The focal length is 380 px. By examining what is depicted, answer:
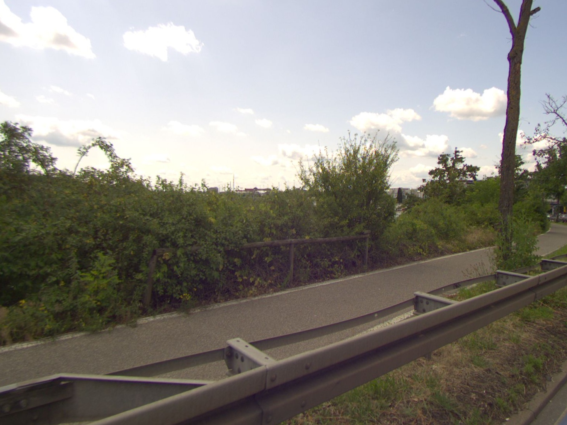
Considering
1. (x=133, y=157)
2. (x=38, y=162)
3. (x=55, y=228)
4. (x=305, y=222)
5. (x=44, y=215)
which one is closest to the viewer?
(x=55, y=228)

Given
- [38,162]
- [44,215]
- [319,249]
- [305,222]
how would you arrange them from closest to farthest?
[44,215]
[38,162]
[305,222]
[319,249]

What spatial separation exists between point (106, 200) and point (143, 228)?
2.13 ft

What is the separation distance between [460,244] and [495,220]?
25.4 feet

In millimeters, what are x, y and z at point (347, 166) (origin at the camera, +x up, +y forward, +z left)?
(996, 8664, -1460)

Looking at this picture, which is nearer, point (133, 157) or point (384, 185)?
point (133, 157)

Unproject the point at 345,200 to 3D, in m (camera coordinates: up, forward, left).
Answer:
(0.27, 9.07, -1.48)

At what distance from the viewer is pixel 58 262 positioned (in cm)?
421

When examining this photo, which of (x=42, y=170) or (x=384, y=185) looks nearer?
(x=42, y=170)

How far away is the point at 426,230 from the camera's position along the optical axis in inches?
470

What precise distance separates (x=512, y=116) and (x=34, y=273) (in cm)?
667

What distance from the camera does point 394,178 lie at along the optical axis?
377 inches

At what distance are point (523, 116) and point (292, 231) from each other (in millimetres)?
3993

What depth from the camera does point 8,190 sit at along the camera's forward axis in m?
4.87

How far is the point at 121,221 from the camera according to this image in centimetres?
466

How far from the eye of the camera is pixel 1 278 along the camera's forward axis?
14.9 ft

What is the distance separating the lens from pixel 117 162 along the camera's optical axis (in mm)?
6271

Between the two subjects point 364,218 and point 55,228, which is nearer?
point 55,228

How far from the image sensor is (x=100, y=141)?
6405 millimetres

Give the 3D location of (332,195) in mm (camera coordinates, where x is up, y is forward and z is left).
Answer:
(351, 8266, -1056)

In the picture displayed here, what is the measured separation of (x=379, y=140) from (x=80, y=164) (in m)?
5.88

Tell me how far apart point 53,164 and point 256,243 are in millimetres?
3142

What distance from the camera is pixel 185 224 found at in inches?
197
